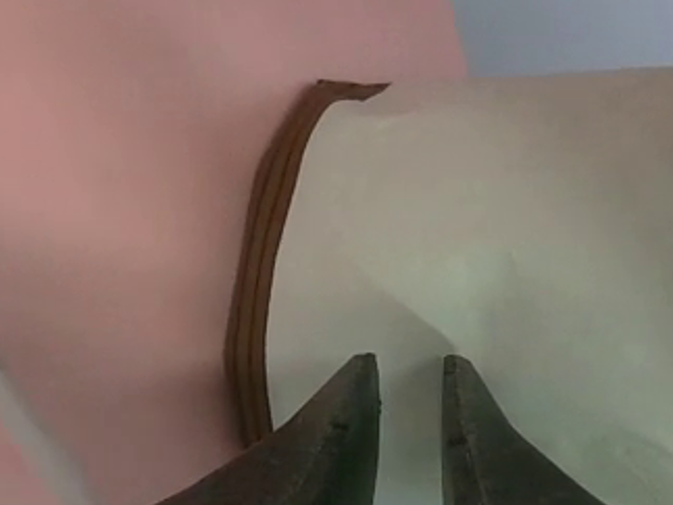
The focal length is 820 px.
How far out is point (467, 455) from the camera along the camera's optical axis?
0.093 metres

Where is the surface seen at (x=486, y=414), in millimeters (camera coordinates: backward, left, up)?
(-108, -20, -22)

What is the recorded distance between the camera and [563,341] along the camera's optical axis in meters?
0.144

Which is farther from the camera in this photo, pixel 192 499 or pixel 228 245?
pixel 228 245

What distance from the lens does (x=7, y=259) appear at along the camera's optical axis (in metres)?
0.151

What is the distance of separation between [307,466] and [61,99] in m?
0.096

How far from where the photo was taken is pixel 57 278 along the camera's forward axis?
0.518 ft

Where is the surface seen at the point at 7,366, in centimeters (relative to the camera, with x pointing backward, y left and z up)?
(-15.2, 5.8, -2.0)

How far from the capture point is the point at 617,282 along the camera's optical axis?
14.2 centimetres

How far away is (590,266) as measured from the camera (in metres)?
0.144

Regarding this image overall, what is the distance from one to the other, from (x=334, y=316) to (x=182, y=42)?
66 millimetres

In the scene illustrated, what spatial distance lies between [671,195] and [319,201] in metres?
0.073

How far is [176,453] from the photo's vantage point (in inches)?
7.10

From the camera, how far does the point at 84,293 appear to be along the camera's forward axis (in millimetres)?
162

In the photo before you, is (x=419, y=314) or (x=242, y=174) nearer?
(x=419, y=314)

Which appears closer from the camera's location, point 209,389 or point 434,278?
point 434,278

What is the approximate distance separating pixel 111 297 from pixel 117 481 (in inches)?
1.47

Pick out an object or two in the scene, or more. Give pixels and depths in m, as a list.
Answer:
- white wrapped pack (588, 278): 0.144 m
- pink board (67, 28): 0.158 m
